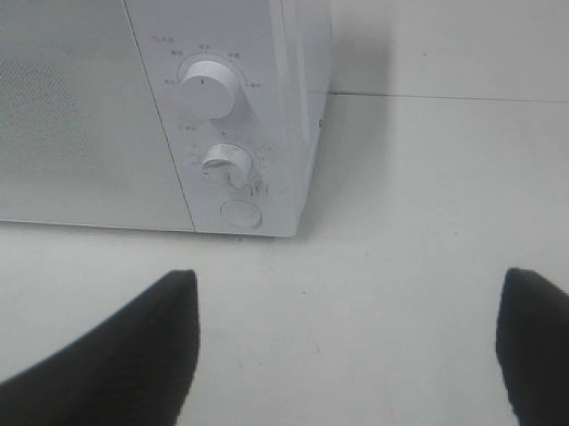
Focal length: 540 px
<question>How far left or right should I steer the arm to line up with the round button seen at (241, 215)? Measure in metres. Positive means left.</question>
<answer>+0.086</answer>
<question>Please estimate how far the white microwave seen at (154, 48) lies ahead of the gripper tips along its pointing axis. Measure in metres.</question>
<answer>0.268</answer>
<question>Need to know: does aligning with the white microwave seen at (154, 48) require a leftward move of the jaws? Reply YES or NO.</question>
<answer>YES</answer>
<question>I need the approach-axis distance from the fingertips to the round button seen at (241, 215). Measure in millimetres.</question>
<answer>327</answer>
